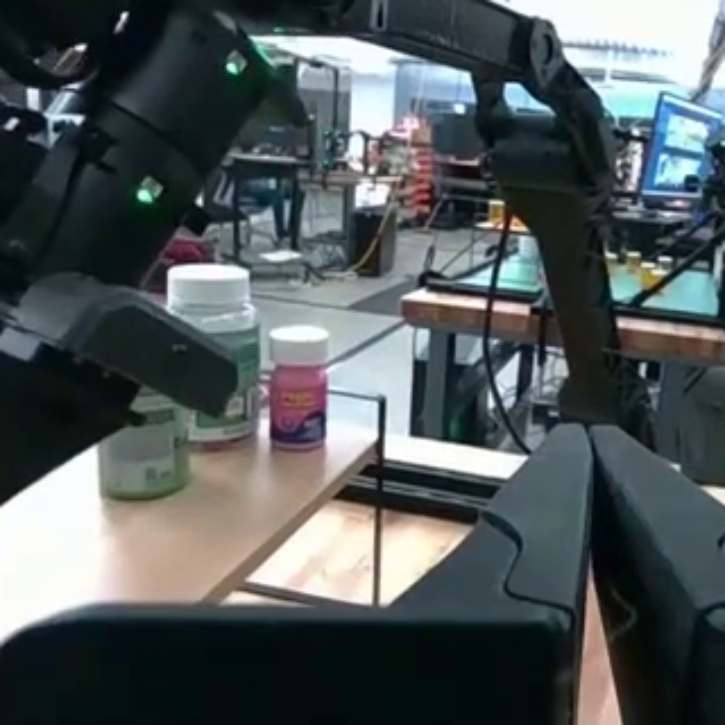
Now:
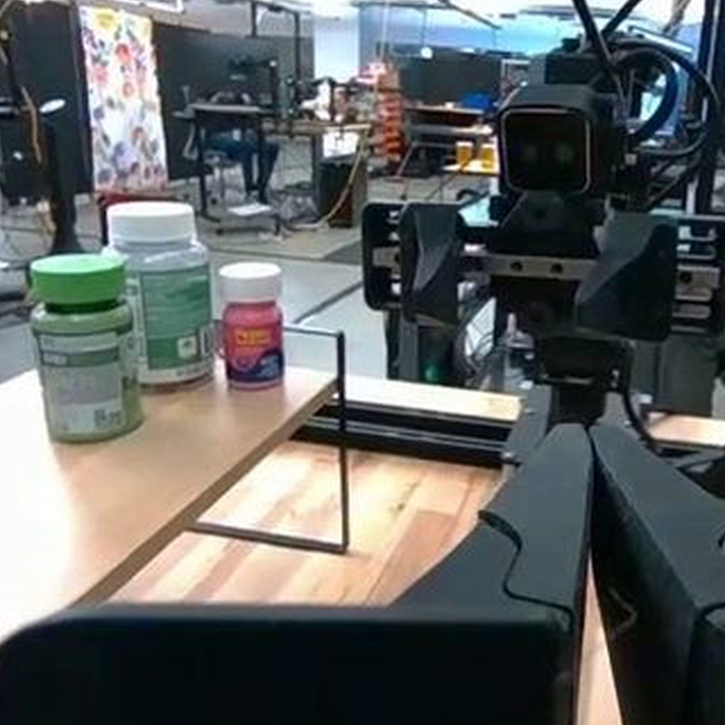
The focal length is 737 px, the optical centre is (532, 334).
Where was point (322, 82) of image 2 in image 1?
[355, 135]
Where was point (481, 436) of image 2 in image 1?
hidden
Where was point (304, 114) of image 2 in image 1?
[339, 165]
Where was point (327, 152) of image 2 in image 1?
[358, 203]
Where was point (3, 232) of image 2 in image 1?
hidden
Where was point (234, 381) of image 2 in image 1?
[278, 442]
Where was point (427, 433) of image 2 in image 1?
[455, 495]
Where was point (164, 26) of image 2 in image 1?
hidden
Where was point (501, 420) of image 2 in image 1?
hidden
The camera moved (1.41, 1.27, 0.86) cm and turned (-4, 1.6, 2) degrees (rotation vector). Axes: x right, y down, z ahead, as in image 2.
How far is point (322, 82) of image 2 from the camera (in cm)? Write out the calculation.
In image 1: (355, 135)
Lens distortion: small
With the camera's turn undone = (355, 135) rotated by (4, -1.6, -2) degrees = (321, 84)
Shift in y = 84 − 82 = 2 px, too small to triangulate
Depth ≈ 482.3 cm
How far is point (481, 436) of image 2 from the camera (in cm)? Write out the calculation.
In image 1: hidden, so can't triangulate
Depth ≈ 74.8 cm
